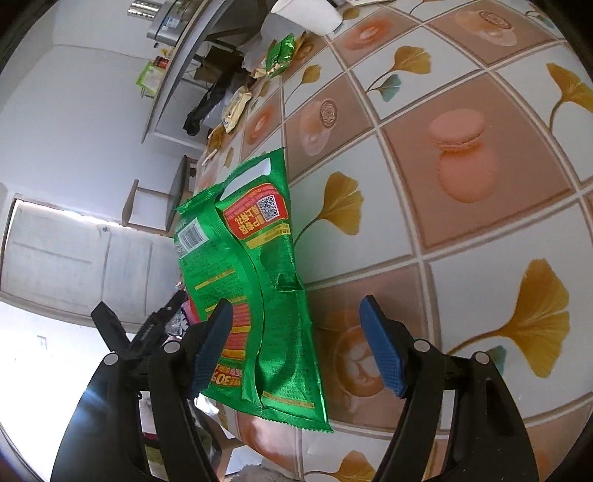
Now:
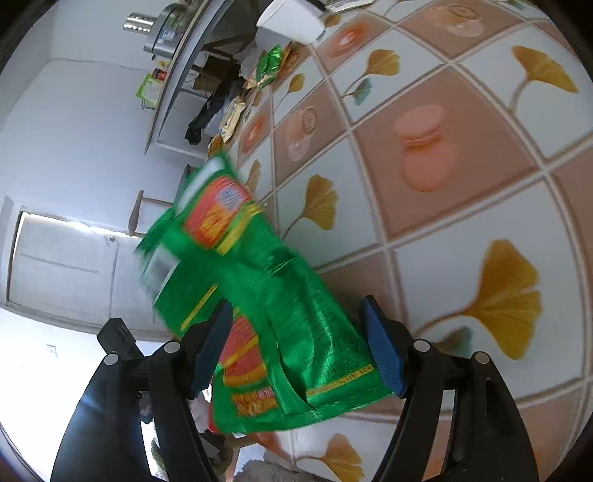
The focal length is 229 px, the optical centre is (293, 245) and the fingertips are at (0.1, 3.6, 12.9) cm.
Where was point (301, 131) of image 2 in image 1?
[318, 124]
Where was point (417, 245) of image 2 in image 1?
[454, 259]
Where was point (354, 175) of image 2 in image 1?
[383, 177]
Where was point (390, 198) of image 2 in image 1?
[424, 206]
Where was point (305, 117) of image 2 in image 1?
[322, 109]
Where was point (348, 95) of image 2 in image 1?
[373, 90]
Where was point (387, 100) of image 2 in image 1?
[419, 100]
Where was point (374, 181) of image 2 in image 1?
[406, 185]
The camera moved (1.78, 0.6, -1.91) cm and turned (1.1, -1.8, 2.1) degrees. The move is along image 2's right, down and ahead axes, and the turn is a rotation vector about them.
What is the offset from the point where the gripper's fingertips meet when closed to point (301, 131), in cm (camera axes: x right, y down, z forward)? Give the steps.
In image 1: (318, 124)
Lens distortion: large, but it has little effect on this depth
Without the rotation = (318, 124) rotated by (-1.1, 1.8, -2.1) degrees = (321, 128)
Disparity in x = 321 - 301 = 20 px
Pixels from centre = 321 - 293 = 28 px
Depth = (focal length * move right - pixels from centre * move ahead) / disparity = (229 * 1.78 - 28 * (-1.91)) / 20 = (407.62 - (-53.48)) / 20 = 461.1 / 20 = 23.1 cm
Right of the camera ~ 0.9 cm
Down from the camera ~ -12.6 cm
From the fingertips = (right, down, depth) - fingertips = (0.9, -12.6, 23.1) - (0.1, 3.6, 12.9) = (0.8, -16.2, 10.2) cm
Between the fingers? no
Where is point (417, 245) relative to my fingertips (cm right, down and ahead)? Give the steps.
In image 1: (454, 259)
Lens distortion: too large to triangulate
Depth ~ 11.0 cm
Right of the camera ~ 6.6 cm
Down from the camera ~ 0.0 cm
From the fingertips = (right, down, depth) - fingertips = (6.6, 0.0, 11.0) - (0.1, 3.6, 12.9) = (6.5, -3.6, -1.9) cm
Between the fingers? no
